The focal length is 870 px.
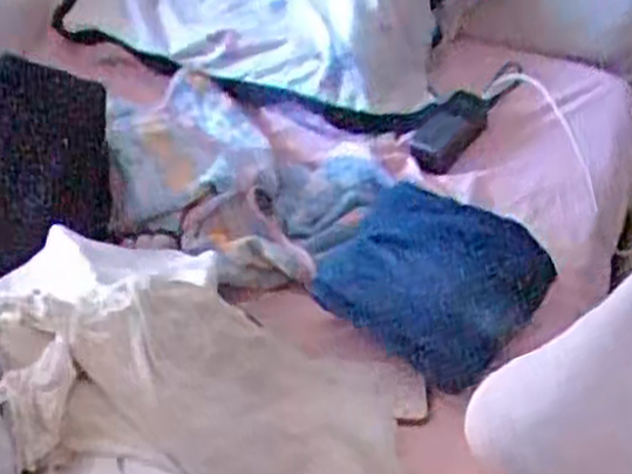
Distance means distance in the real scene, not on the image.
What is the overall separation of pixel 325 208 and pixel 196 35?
0.43 metres

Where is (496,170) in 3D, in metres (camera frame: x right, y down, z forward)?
(0.257, -0.094, 1.257)

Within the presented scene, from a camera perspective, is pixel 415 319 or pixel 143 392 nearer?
pixel 143 392

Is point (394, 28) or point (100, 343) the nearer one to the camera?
point (100, 343)

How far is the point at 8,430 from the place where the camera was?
28.96 inches

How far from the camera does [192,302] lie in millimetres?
880

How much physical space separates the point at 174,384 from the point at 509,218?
526 mm

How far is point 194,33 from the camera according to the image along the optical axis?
1.41 m

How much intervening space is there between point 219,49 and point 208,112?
4.10 inches

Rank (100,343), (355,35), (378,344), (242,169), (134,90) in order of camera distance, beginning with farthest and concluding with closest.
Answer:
(134,90)
(355,35)
(242,169)
(378,344)
(100,343)

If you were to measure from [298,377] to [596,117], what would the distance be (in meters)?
0.70

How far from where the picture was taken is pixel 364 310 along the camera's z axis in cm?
104.3

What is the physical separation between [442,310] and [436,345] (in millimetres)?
43

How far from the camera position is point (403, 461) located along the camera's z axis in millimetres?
910

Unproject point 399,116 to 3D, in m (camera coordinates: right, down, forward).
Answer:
(0.130, -0.187, 1.368)

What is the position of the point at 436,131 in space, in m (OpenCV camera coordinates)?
(0.185, -0.161, 1.349)

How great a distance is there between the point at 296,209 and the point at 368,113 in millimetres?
258

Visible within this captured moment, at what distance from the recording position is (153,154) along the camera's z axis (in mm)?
1274

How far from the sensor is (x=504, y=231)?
1.12 m

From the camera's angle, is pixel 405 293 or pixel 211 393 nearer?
pixel 211 393

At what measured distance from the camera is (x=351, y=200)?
119.0 cm

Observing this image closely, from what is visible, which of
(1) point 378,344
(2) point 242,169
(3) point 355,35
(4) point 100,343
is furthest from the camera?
(3) point 355,35

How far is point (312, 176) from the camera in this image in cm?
123.0
